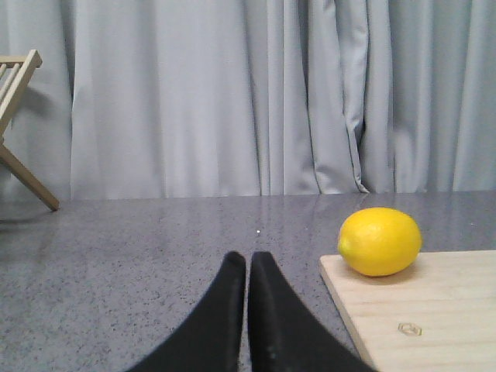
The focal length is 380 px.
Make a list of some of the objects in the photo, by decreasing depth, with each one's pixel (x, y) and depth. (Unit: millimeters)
gray curtain: [127, 98]; 711 mm
wooden rack: [22, 68]; 621 mm
yellow lemon: [379, 241]; 352 mm
wooden cutting board: [438, 313]; 314 mm

